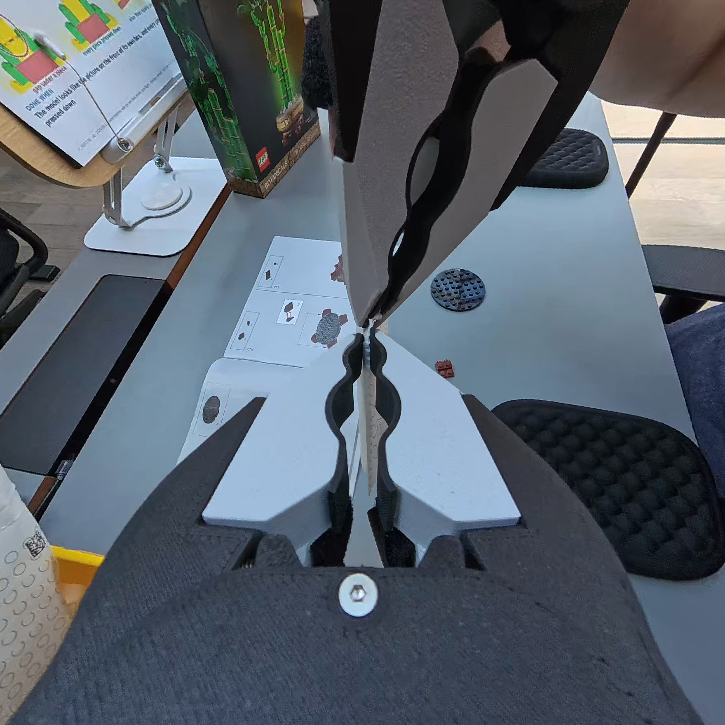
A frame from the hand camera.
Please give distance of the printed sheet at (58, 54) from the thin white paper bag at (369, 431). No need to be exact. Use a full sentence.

The thin white paper bag at (369, 431) lies at a distance from the printed sheet at (58, 54) of about 44 cm.

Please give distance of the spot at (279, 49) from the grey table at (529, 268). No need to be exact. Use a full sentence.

The grey table at (529, 268) lies at a distance from the spot at (279, 49) of about 43 cm.

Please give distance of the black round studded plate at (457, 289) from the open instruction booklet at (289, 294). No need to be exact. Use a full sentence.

The open instruction booklet at (289, 294) lies at a distance from the black round studded plate at (457, 289) of about 21 cm.

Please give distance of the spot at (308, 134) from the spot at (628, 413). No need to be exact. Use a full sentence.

The spot at (628, 413) lies at a distance from the spot at (308, 134) of about 60 cm.

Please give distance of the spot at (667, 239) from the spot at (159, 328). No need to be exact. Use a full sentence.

The spot at (159, 328) lies at a distance from the spot at (667, 239) of about 183 cm.

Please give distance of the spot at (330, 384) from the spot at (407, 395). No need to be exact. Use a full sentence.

The spot at (407, 395) lies at a distance from the spot at (330, 384) of about 2 cm.

